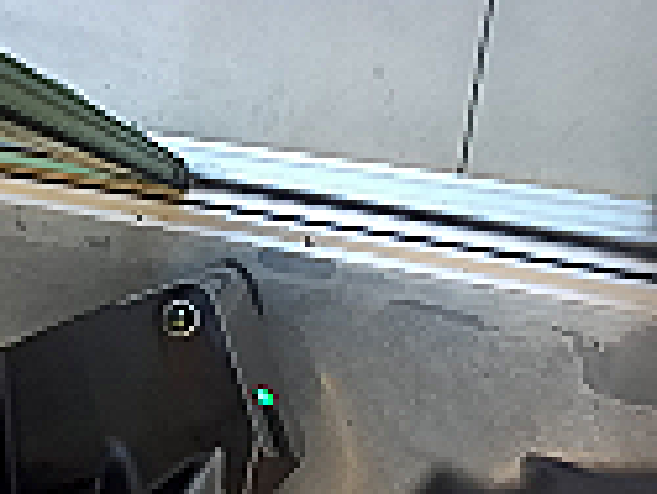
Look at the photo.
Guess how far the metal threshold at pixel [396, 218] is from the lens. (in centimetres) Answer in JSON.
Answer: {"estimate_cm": 94.7}
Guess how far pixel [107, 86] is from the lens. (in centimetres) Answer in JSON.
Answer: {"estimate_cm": 107.8}
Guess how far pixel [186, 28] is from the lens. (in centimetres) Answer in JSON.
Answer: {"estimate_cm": 103.4}
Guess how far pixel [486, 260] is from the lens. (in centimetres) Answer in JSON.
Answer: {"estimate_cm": 91.8}
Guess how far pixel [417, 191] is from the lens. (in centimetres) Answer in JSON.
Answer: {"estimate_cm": 94.5}
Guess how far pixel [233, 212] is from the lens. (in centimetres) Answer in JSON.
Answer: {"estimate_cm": 100.0}
